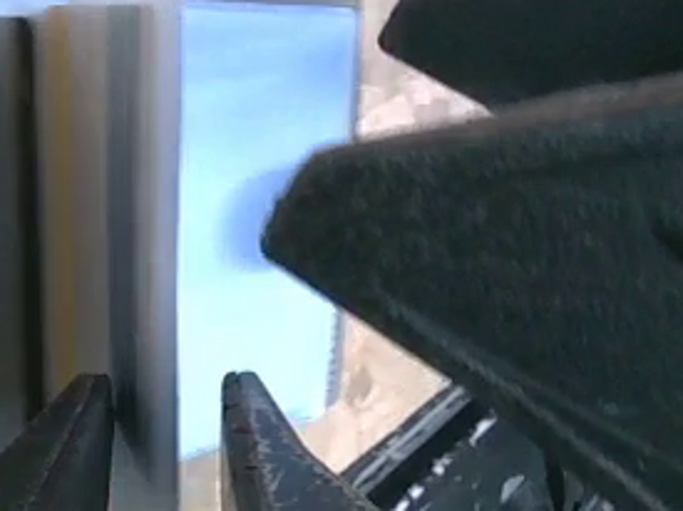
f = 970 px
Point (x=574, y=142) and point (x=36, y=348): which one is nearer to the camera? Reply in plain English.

Point (x=574, y=142) is closer.

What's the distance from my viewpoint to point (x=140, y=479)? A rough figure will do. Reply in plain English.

Close to 0.15 metres.

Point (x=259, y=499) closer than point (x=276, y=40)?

yes

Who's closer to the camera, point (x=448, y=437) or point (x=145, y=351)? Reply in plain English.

Point (x=145, y=351) is closer to the camera.

